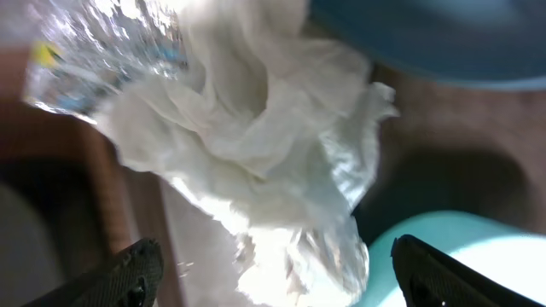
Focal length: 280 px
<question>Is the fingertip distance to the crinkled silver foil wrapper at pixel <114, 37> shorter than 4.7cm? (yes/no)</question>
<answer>no</answer>
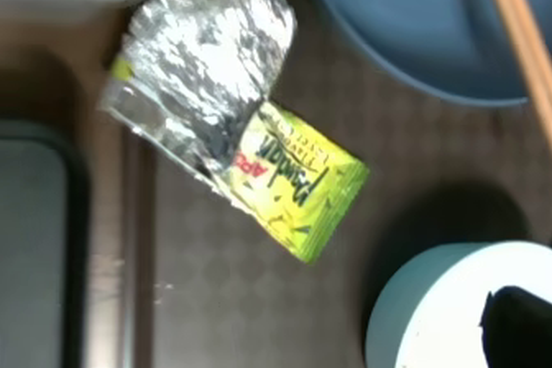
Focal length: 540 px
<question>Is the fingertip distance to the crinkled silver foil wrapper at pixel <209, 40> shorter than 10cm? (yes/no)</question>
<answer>no</answer>
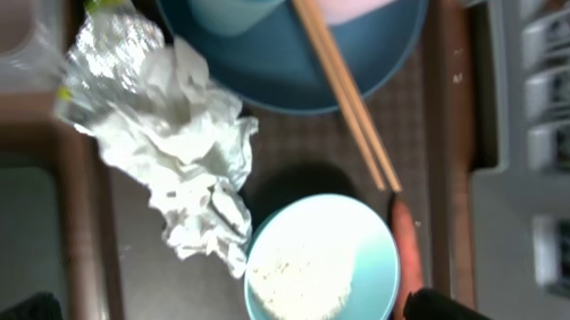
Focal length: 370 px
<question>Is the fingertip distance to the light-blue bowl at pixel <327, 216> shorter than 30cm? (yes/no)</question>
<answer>yes</answer>
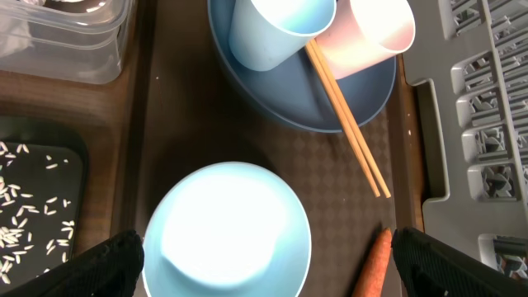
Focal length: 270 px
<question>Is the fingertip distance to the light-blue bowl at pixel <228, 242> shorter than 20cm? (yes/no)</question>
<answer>yes</answer>
